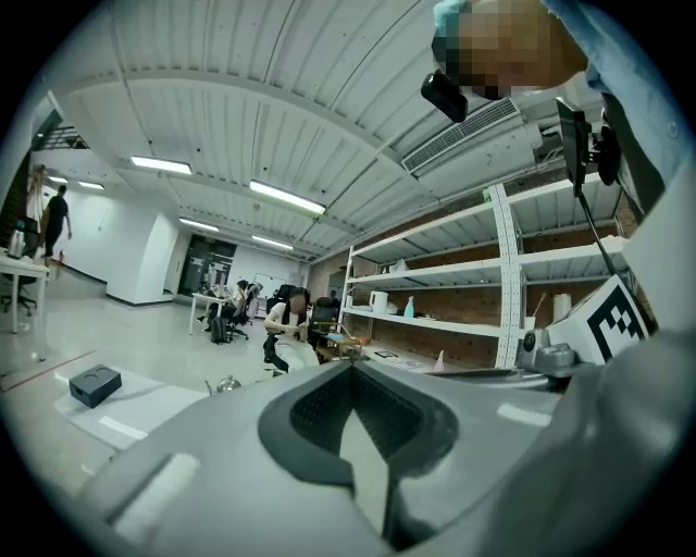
Comparing the kettle at <225, 384> and pixel <472, 226>, the smaller distance from the camera belongs to the kettle at <225, 384>.
The range from the camera to pixel <479, 269> is 0.91 metres.
How much farther pixel <298, 319> is than pixel <424, 275> from the camera: 0.29 metres.
